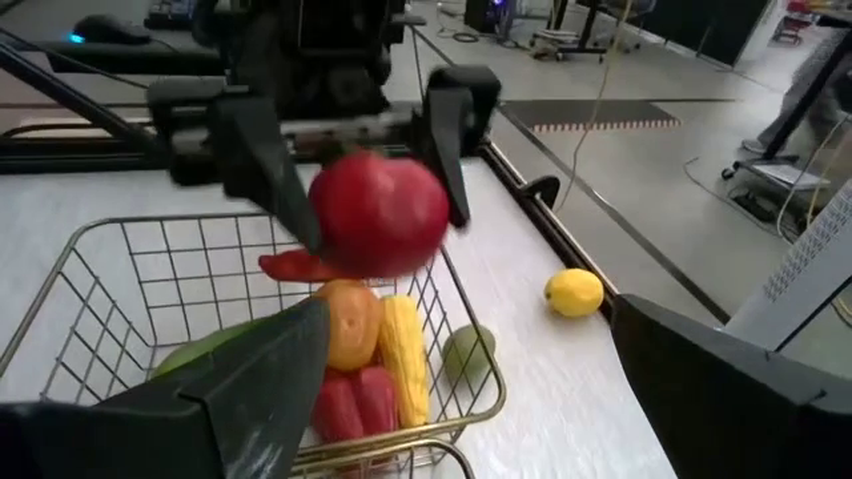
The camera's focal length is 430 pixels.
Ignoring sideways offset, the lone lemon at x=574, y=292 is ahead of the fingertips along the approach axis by 13 inches.
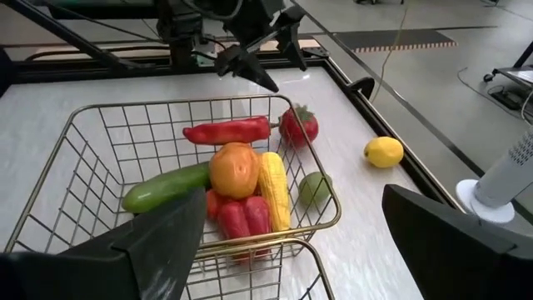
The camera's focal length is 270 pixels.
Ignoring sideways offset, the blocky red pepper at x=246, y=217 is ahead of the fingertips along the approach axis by 7 inches.
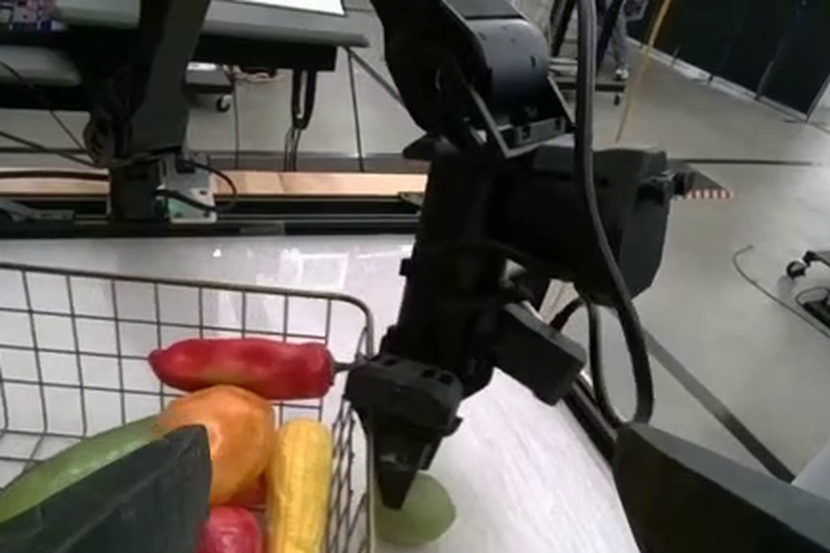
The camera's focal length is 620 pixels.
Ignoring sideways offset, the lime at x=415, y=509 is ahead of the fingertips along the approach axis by 10 inches.
